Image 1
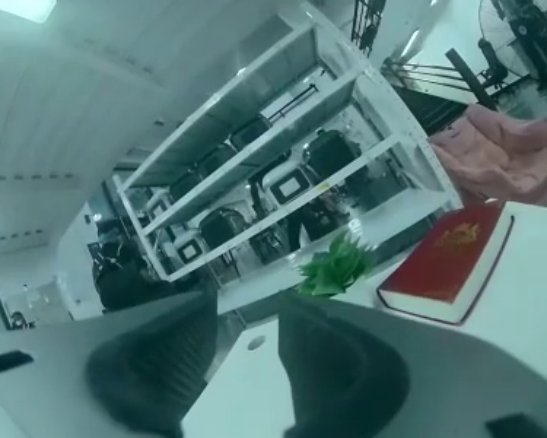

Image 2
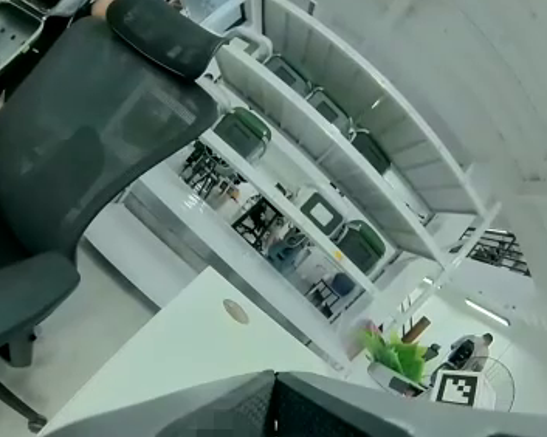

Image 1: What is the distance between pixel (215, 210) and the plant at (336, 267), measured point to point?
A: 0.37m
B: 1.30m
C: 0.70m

B

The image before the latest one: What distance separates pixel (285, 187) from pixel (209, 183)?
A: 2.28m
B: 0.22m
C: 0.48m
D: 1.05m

C

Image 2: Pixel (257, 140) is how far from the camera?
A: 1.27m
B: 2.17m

A

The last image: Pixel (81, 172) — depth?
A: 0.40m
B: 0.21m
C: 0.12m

A

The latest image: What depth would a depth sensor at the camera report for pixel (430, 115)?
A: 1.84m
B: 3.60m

A

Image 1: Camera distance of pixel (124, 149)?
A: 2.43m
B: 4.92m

A

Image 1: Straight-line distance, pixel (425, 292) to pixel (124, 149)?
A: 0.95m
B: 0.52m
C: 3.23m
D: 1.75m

C

